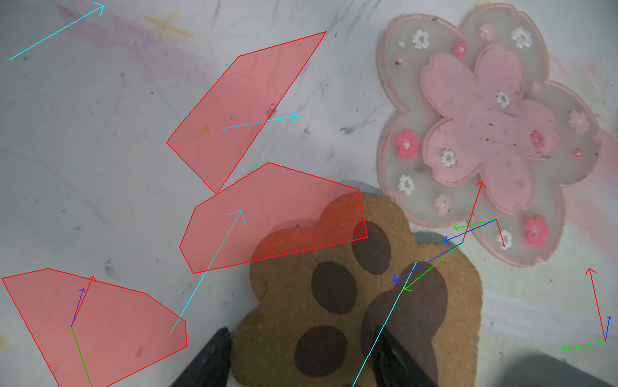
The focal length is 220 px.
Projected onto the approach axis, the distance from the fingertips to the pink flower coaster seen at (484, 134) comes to 7.4 cm.
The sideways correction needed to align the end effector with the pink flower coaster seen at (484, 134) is 11.3 cm to the right.
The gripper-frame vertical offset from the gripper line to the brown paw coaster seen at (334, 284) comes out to 0.9 cm up.
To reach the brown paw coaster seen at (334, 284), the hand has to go right.
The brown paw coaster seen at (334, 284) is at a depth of 10.7 cm.
